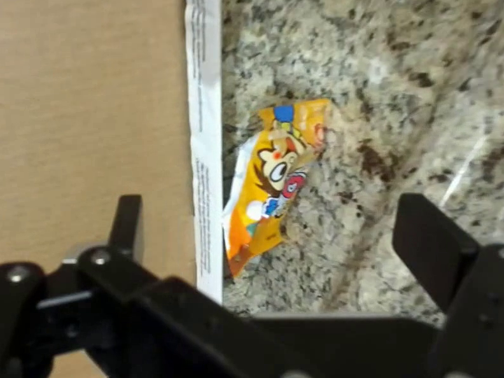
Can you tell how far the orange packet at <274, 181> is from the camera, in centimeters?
about 29.3cm
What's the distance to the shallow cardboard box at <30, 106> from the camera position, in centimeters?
about 24.6cm
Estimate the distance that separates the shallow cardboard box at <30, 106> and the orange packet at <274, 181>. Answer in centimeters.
about 15.1cm
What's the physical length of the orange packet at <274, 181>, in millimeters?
about 126mm
